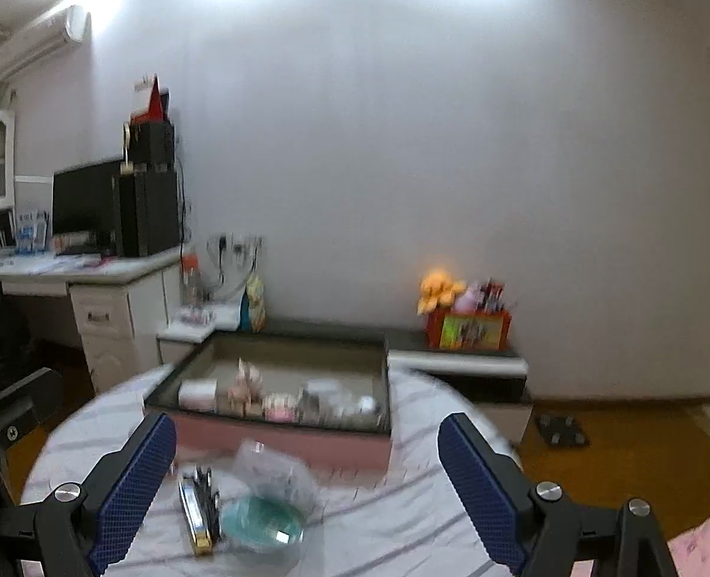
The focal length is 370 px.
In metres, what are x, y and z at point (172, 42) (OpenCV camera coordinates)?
(-0.829, -1.242, 1.346)

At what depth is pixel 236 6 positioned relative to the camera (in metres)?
1.298

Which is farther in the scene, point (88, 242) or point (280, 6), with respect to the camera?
point (88, 242)

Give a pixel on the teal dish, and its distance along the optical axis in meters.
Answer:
(262,525), 0.236 meters

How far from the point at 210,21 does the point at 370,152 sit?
1.026 m

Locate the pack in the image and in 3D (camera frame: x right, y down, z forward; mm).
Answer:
[199,513], at (-128, 192, 251)

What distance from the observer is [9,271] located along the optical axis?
113.2cm

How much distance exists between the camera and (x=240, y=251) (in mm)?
1567

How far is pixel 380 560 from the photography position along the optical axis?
238 mm

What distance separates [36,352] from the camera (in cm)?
176.4

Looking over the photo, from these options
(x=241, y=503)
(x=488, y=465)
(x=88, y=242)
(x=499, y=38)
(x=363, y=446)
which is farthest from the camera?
(x=88, y=242)

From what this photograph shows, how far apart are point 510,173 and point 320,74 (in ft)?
2.947

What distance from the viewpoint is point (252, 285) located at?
1.476 meters

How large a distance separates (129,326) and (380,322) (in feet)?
3.413

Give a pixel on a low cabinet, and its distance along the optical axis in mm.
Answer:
(455, 364), 1281 mm

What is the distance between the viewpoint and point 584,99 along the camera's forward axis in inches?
51.73

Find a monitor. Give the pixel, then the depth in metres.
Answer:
[86, 209], 1.399 metres

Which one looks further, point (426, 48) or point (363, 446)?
point (426, 48)

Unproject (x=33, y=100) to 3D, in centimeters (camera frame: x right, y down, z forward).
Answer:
(-193.6, -127.7, 141.4)

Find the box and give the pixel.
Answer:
(282, 388)

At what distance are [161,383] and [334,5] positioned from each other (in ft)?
5.471

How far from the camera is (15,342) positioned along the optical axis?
1.277 metres
